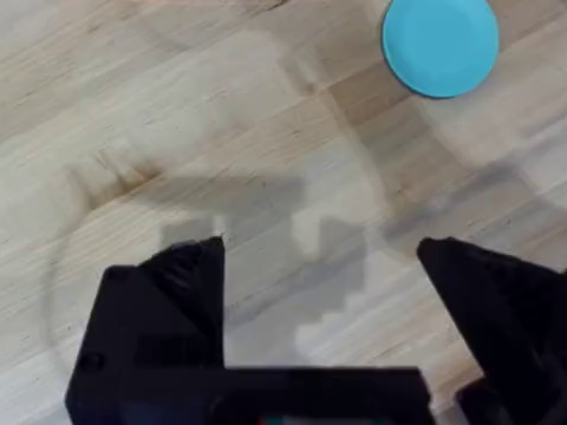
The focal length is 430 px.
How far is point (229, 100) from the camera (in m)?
0.402
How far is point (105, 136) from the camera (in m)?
0.392
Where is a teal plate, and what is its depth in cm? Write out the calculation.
Location: (438, 31)
Endpoints: (383, 48), (497, 48)
Apparent size = 497 - 383 = 114 px
Real size: about 11.3 cm
Distance = focal length * real size / apparent size = 430 * 11.3 / 114 = 42.6 cm
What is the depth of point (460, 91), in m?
0.410
